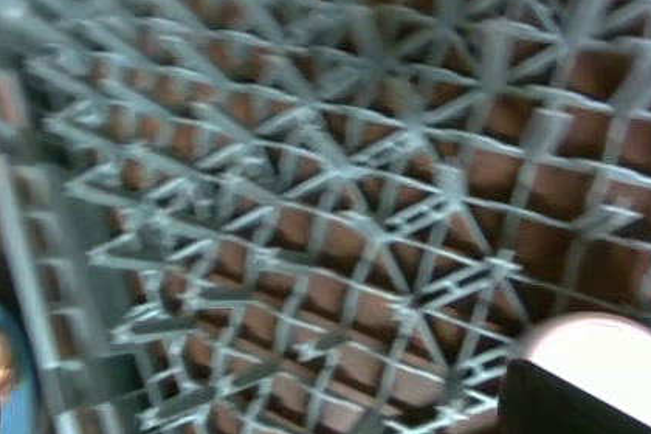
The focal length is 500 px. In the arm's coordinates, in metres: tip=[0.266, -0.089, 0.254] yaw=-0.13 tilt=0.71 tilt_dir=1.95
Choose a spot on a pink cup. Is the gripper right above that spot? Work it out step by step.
Pink cup: at (608, 355)
Where the gripper would land: (404, 339)
Error right in the picture: about 0.090 m
Error up in the picture: about 0.001 m
Picture right, in the arm's axes = (cos(yaw), sin(yaw)) = (cos(-0.13), sin(-0.13)) = (0.992, -0.130)
Picture up, in the arm's axes = (-sin(yaw), cos(yaw)) = (0.130, 0.992)
Move = error right * picture right + error up * picture up = 0.090 * (0.992, -0.130) + 0.001 * (0.130, 0.992) = (0.089, -0.011) m
Goal = tip + move = (0.266, -0.089) + (0.089, -0.011) = (0.355, -0.100) m
Length of the move = sqrt(0.089^2 + (-0.011)^2) = 0.090 m
Lined up (within 0.02 m)? 0.090 >= 0.02, so no
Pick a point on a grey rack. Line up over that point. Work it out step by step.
Grey rack: at (275, 210)
Where the gripper would land: (404, 339)
Error right in the picture: about -0.087 m
Error up in the picture: about 0.090 m
Picture right, in the arm's axes = (cos(yaw), sin(yaw)) = (cos(-0.13), sin(-0.13)) = (0.992, -0.130)
Picture up, in the arm's axes = (-sin(yaw), cos(yaw)) = (0.130, 0.992)
Move = error right * picture right + error up * picture up = -0.087 * (0.992, -0.130) + 0.090 * (0.130, 0.992) = (-0.075, 0.101) m
Goal = tip + move = (0.266, -0.089) + (-0.075, 0.101) = (0.191, 0.012) m
Length of the move = sqrt((-0.075)^2 + 0.101^2) = 0.126 m
Lined up already (within 0.02 m)? 0.126 >= 0.02, so no
